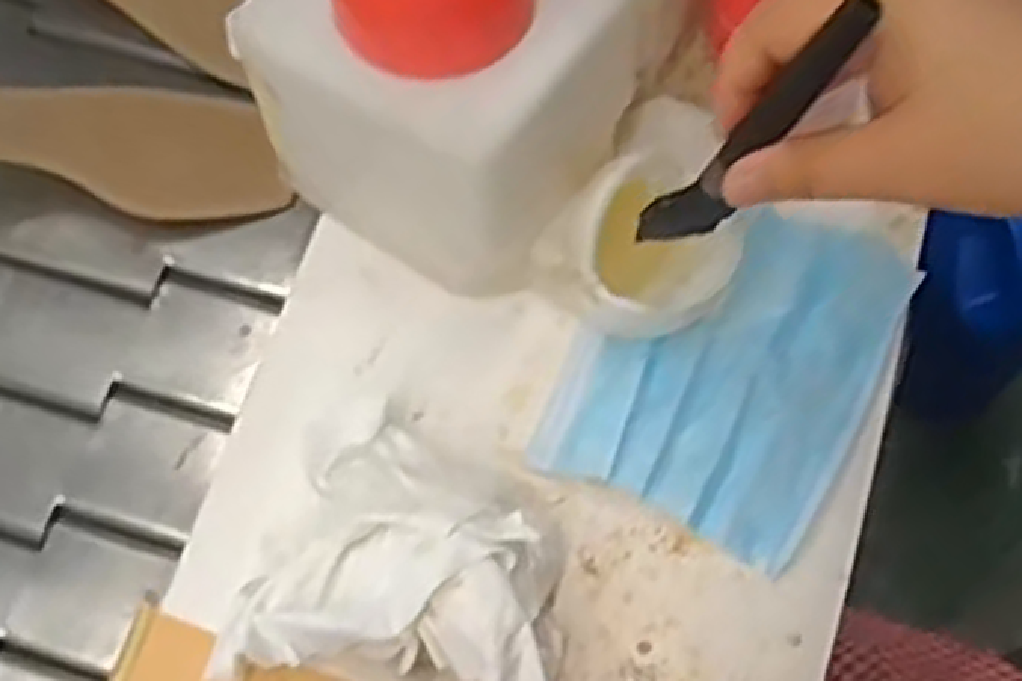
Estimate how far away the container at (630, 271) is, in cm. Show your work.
Opposite edges: (679, 166), (552, 301)
Real span ≈ 7.5 cm
Apparent span = √((679 - 552)² + (301 - 166)²) = 185 px
Focal length ≈ 1160 px
Distance from the camera = focal length · real span / apparent span = 1160 · 7.5 / 185 = 47.0 cm
